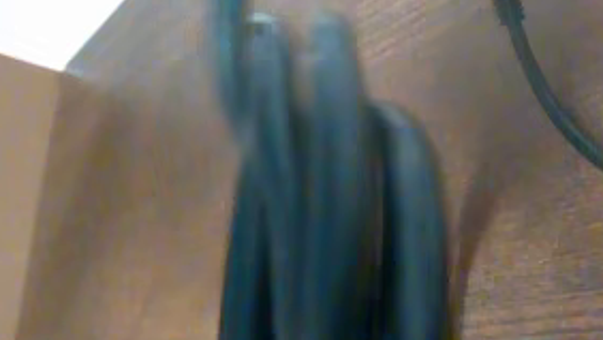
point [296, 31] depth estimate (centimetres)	44.0
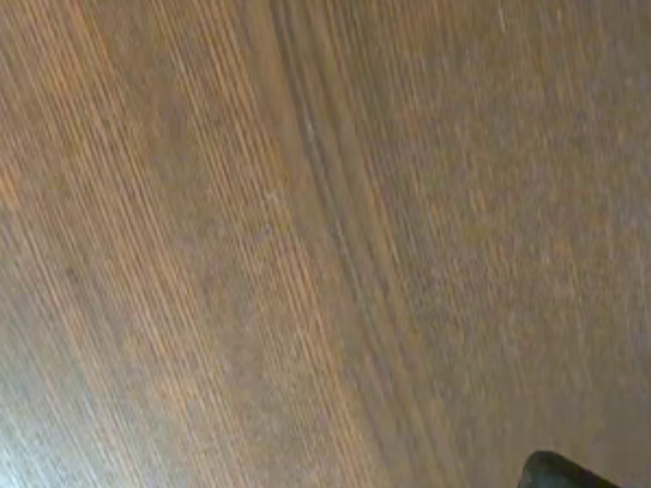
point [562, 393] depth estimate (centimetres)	32.6
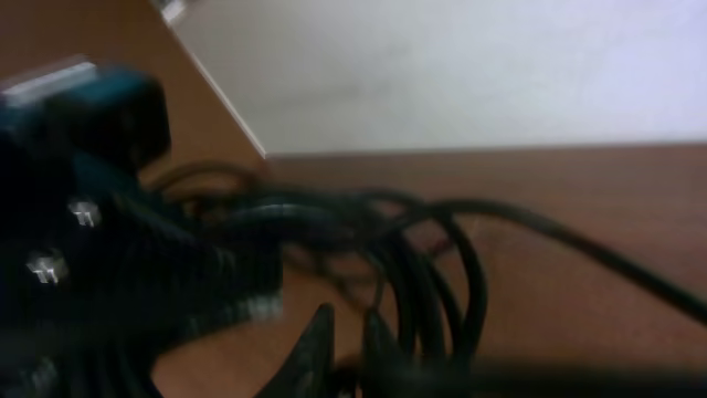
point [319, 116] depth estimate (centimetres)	70.9
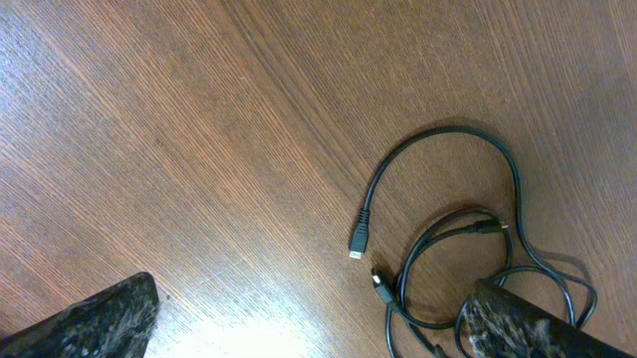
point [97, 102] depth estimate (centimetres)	22.7
